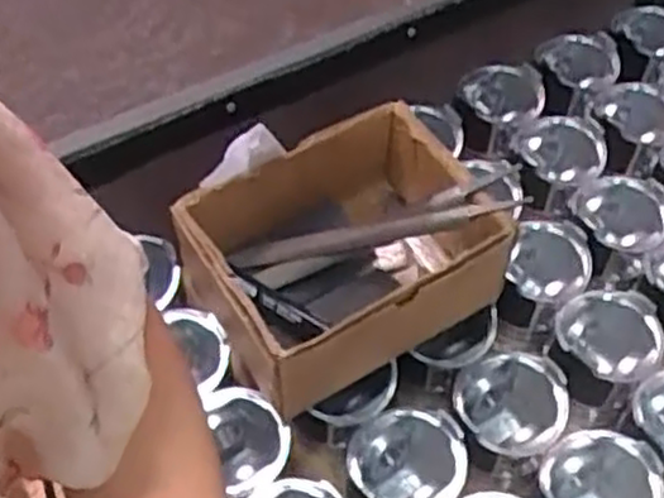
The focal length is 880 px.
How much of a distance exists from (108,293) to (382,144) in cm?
40.1

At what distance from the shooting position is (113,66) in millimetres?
1700

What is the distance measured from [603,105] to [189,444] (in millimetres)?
620

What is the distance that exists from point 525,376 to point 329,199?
210 millimetres

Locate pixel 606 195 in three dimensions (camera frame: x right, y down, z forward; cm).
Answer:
(24.3, -4.7, 77.8)

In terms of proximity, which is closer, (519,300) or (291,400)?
(291,400)

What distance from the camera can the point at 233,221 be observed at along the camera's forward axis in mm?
653

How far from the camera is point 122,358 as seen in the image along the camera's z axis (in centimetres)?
34.0

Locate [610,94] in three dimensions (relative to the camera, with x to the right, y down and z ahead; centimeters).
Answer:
(27.0, -15.0, 85.5)

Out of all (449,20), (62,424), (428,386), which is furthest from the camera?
(449,20)

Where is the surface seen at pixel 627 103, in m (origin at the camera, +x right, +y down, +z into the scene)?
(0.286, -0.141, 0.851)

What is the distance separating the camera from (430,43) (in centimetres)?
76.7

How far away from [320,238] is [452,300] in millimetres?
108

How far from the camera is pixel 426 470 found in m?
0.665

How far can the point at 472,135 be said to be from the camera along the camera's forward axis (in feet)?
2.794

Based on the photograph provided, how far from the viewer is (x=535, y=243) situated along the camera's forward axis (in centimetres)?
75.1

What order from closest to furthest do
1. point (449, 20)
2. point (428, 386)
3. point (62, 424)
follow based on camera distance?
point (62, 424) → point (428, 386) → point (449, 20)

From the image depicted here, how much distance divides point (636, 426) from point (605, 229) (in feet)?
0.715

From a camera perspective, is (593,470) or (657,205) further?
(657,205)

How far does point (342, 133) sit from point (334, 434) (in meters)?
0.226

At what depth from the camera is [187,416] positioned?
39.2cm

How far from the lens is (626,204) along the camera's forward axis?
77.7 centimetres

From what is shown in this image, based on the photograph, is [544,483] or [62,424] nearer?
[62,424]
